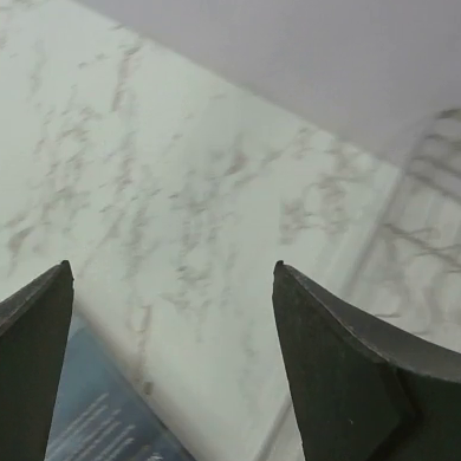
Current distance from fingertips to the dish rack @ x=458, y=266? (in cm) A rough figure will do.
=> 40
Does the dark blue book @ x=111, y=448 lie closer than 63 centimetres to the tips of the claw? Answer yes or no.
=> yes
